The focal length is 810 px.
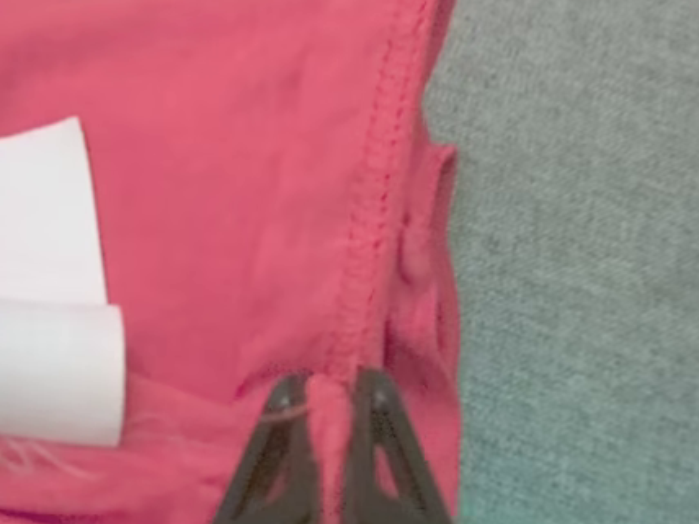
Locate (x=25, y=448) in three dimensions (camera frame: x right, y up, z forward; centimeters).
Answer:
(-4.3, -2.5, 10.4)

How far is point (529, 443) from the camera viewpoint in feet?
0.42

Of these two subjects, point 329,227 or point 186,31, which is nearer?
point 329,227

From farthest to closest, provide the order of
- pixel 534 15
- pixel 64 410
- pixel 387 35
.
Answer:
1. pixel 534 15
2. pixel 387 35
3. pixel 64 410

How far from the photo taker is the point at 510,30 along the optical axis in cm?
16.3

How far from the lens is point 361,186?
0.368ft

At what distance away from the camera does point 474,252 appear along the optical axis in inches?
5.54

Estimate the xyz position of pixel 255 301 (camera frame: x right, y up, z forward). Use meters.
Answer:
(-0.014, -0.006, 0.116)

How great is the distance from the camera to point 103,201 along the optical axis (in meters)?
0.13

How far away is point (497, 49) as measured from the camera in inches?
6.31

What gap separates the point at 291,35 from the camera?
0.458 feet

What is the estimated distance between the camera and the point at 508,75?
0.518ft

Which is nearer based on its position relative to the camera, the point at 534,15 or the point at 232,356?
the point at 232,356

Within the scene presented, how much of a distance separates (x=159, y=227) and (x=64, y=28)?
4.1 cm

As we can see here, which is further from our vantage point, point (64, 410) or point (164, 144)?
point (164, 144)

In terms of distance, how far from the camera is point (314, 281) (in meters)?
0.11

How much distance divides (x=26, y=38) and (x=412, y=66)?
2.64 inches

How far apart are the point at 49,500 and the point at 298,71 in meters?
0.08

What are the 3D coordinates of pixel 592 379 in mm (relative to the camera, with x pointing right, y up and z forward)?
(40, -20, 134)

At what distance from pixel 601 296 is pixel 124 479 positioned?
8.5cm

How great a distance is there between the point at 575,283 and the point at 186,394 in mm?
69

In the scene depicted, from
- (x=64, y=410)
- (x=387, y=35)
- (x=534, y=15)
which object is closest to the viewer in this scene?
(x=64, y=410)

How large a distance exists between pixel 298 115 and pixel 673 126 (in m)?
0.08
